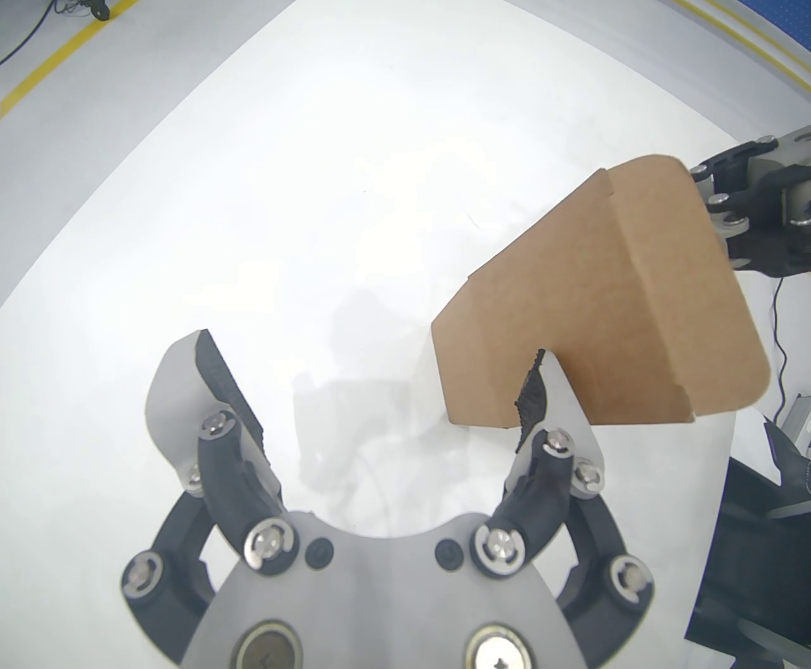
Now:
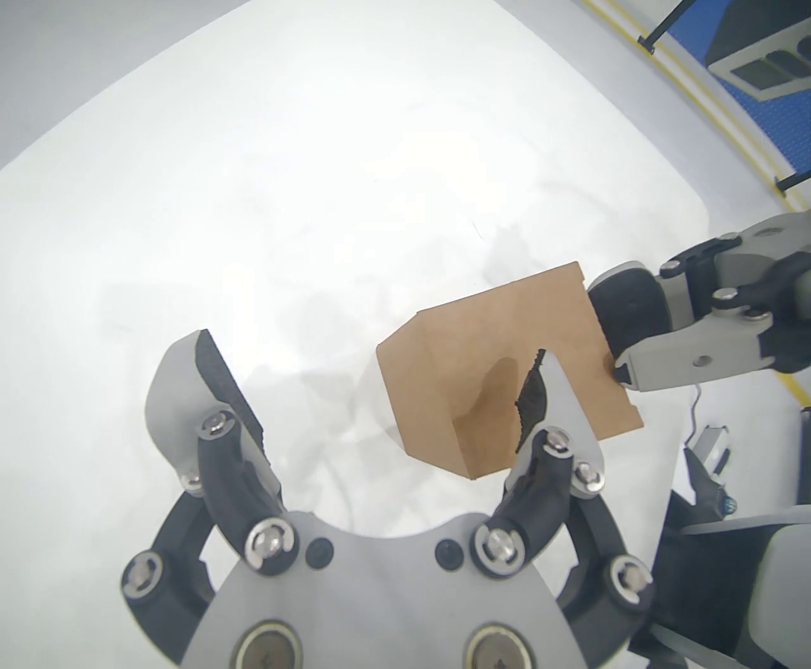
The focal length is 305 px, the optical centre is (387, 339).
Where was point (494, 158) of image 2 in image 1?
[484, 145]
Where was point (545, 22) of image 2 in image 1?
out of view
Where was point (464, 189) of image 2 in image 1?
[454, 183]
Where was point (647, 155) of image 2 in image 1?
[665, 106]
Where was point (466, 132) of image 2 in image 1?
[452, 125]
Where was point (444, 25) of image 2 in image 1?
[420, 24]
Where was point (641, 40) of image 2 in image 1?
out of view
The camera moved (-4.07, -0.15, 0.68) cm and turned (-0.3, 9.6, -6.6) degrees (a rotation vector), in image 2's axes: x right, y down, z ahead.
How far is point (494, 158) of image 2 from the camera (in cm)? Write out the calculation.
Same point in image 1: (484, 145)
Lens distortion: small
Without the rotation = (484, 145) rotated by (0.3, -9.6, 6.6) degrees = (451, 160)
Disparity in x = 451 − 494 = -43 px
Pixels from centre = 451 − 387 = 64 px
Depth = (focal length × move right − pixels from centre × move ahead) / disparity = (305 × (-4.07) − 64 × 0.68) / (-43) = (-1241.35 − 43.52) / (-43) = -1284.87 / (-43) = 29.9 cm
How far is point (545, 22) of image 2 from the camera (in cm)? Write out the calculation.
Same point in image 1: out of view, so can't triangulate
Depth by eye ≈ 160.3 cm
